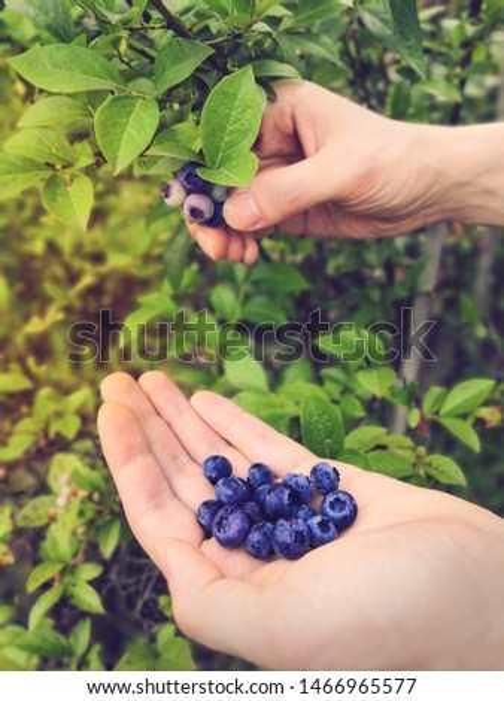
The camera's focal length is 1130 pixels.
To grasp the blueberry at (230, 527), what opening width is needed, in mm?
14 millimetres
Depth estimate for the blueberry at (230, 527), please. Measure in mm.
436 millimetres
